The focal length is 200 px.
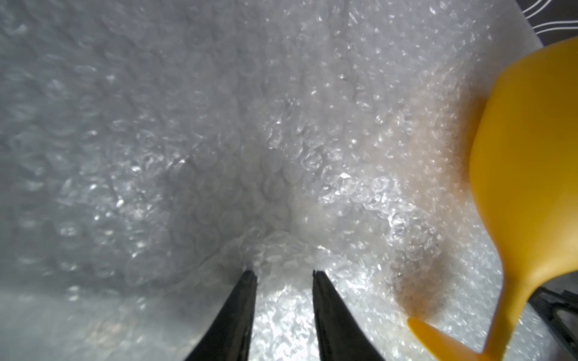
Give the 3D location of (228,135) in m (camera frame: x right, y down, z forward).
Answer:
(-0.024, -0.015, 0.084)

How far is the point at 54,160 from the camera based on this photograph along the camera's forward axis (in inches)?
2.61

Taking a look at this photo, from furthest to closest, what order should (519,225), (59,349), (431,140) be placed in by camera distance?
(431,140) → (519,225) → (59,349)

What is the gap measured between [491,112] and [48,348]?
23.7 centimetres

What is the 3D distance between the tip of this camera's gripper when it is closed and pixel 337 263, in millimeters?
30

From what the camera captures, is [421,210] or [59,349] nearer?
[59,349]

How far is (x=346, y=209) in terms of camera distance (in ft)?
0.352

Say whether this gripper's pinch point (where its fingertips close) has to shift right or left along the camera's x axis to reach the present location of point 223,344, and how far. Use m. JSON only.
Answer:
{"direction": "left", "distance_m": 0.018}

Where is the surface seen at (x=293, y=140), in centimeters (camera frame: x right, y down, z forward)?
(0.4, -1.4, 9.4)

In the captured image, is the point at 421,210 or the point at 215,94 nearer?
the point at 215,94

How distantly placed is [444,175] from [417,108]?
47 millimetres

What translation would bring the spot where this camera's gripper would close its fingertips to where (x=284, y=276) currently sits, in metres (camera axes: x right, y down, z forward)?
(-0.001, -0.003, 0.003)

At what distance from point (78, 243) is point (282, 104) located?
9.0 centimetres

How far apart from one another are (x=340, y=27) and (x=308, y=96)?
3.6cm

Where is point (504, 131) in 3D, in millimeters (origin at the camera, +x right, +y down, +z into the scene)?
(124, -22, 114)

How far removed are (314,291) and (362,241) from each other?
0.126 feet

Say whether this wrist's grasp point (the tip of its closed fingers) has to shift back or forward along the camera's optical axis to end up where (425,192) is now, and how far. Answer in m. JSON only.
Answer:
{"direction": "forward", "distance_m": 0.032}

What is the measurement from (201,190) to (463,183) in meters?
0.167

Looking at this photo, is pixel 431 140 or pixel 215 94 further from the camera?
pixel 431 140

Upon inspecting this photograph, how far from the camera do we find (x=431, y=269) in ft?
0.442

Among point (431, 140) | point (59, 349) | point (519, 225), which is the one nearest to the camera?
point (59, 349)

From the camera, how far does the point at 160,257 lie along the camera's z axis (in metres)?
0.079

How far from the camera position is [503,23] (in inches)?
5.60

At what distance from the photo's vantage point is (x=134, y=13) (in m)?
0.070

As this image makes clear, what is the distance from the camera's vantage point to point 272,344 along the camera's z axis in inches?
3.87

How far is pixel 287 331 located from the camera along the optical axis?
3.95 inches

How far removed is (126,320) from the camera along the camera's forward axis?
0.077m
